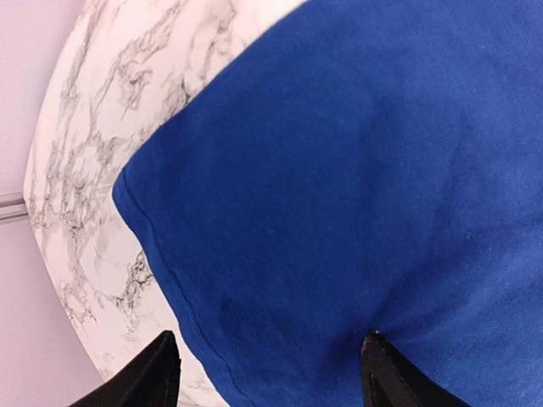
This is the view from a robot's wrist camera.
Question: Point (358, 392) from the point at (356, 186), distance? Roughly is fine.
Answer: 8 centimeters

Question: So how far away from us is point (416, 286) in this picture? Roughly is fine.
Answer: 8 centimeters

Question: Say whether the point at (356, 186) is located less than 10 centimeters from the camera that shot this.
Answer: Yep

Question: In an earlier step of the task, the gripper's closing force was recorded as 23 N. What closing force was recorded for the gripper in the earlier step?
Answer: The recorded closing force was 23 N.

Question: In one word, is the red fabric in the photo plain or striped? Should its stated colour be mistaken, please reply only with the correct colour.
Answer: Blue

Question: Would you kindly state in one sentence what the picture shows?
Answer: The picture shows blue fabric resting on a marble-patterned surface, with two black gripper fingertips at the bottom of the view.

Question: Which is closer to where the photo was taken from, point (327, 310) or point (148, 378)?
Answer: Point (148, 378)

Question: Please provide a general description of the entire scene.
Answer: A piece of plain blue fabric with a stitched edge lies on a white surface with a dark, marble-like veined pattern. The surface has a curved edge, beyond which a pale background is visible. Two black gripper fingertips extend into view from the bottom of the photo.

